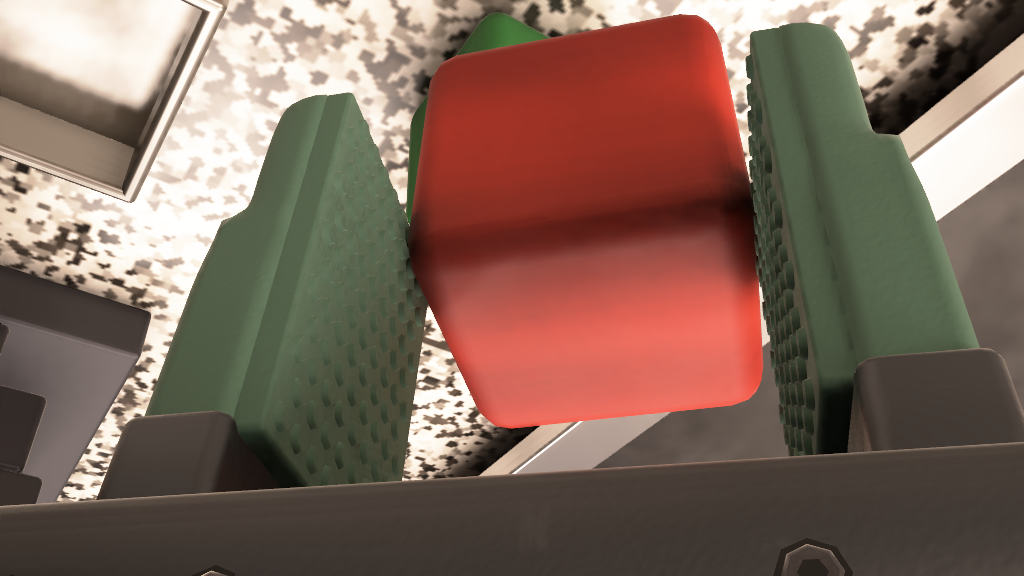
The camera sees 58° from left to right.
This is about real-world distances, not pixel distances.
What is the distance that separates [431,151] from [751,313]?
0.179 ft

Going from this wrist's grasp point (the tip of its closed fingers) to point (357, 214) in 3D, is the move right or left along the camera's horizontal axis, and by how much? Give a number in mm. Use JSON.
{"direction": "left", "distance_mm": 27}

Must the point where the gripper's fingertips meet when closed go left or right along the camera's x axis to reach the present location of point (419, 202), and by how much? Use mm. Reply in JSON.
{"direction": "left", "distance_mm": 22}

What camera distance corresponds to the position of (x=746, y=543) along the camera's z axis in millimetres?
62

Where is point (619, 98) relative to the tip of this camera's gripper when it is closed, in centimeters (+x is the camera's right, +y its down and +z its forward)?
(0.8, -1.2, 1.0)

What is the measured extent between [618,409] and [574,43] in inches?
2.41

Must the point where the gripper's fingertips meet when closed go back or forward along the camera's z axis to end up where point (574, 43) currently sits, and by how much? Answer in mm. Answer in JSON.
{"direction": "forward", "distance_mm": 22}

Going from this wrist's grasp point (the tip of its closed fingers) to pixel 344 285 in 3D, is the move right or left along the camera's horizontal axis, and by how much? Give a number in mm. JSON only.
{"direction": "left", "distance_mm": 28}

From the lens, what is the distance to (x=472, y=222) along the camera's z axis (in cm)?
13.0

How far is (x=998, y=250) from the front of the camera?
31.7 centimetres

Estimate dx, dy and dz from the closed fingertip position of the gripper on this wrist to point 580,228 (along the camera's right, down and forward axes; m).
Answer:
(0.001, 0.008, -0.004)

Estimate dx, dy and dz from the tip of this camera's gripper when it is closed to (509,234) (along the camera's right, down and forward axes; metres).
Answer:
(-0.008, 0.009, -0.002)

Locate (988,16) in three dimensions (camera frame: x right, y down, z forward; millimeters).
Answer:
(137, -78, 266)

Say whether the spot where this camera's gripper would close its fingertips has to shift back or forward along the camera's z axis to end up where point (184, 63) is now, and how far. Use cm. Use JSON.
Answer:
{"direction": "forward", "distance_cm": 10.7}

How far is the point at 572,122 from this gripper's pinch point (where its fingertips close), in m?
0.012

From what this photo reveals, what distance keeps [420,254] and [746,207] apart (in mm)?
45

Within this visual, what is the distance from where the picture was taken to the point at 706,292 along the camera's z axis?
13.2 cm

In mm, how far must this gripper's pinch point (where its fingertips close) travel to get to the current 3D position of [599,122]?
12

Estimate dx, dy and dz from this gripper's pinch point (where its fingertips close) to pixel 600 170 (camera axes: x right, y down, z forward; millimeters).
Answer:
(5, 0, 0)

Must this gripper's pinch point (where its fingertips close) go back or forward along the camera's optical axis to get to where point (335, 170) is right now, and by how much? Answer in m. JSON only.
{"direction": "back", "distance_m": 0.018}
